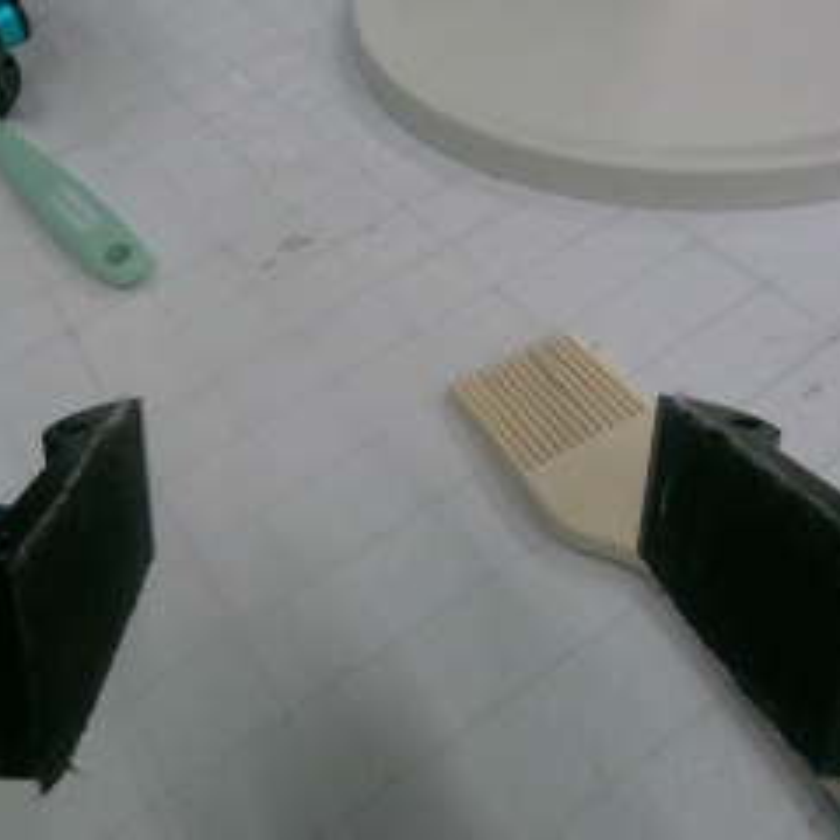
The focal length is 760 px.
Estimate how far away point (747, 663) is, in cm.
8.0
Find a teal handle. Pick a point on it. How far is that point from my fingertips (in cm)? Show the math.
Where the fingertips would meet: at (379, 462), depth ≈ 11.2 cm
Teal handle: at (85, 225), depth ≈ 21.3 cm
Ahead = object depth - fingertip depth = 21.3 - 11.2 = 10.1 cm
Right of the fingertips ≈ -7.4 cm
Down from the fingertips ≈ -6.0 cm
Straight-line distance = √(ahead² + right² + down²) = √(10.1² + (-7.4)² + (-6.0)²) = 13.9 cm
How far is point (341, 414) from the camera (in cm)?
17.3
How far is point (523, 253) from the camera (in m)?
0.19
